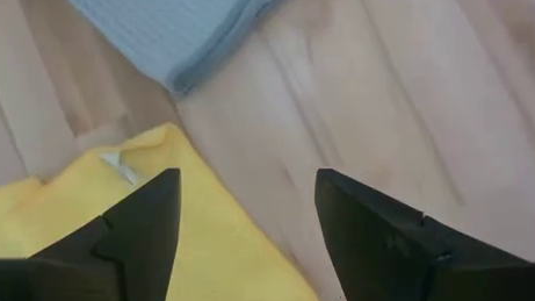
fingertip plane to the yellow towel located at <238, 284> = 4 inches.
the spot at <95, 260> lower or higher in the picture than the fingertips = Lower.
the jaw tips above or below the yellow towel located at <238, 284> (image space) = Above.
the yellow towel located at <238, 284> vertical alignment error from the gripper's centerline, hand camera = Down by 5 inches.
